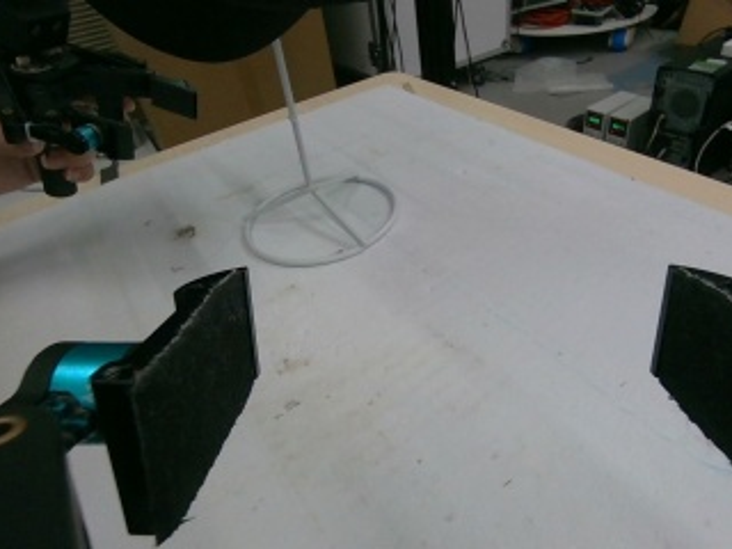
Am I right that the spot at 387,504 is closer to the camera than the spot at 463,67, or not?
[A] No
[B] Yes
[B]
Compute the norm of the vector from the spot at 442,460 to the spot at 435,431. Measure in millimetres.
17 mm
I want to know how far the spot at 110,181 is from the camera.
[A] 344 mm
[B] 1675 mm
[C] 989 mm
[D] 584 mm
[D]
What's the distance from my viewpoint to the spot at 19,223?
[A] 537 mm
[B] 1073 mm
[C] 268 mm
[A]
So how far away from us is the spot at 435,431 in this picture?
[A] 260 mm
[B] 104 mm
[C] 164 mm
[A]
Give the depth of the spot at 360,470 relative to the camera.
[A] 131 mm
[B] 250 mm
[B]
